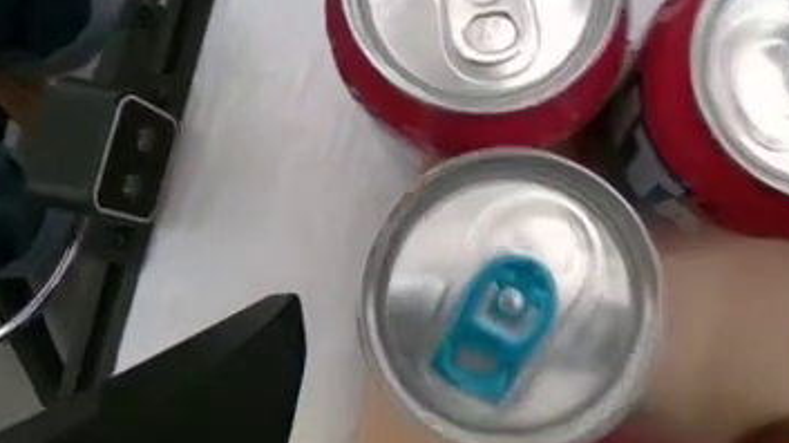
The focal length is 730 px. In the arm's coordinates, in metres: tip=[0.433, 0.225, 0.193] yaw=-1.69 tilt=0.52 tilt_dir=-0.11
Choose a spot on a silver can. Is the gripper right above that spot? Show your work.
Silver can: pixel (512, 312)
Going straight down, the gripper lands at: (552, 341)
Error right in the image ≈ -0.007 m
Error up in the image ≈ 0.005 m
Image right, in the arm's axes = (cos(yaw), sin(yaw)) = (cos(-1.69), sin(-1.69)) = (-0.119, -0.993)
Image up, in the arm's axes = (-sin(yaw), cos(yaw)) = (0.993, -0.119)
Move = error right × image right + error up × image up = -0.007 × (-0.119, -0.993) + 0.005 × (0.993, -0.119) = (0.006, 0.006) m
Goal = tip + move = (0.433, 0.225) + (0.006, 0.006) = (0.439, 0.231) m
Distance to move = √(0.006² + 0.006²) = 0.008 m
Lined up (within 0.02 m)? 0.008 < 0.02, so yes
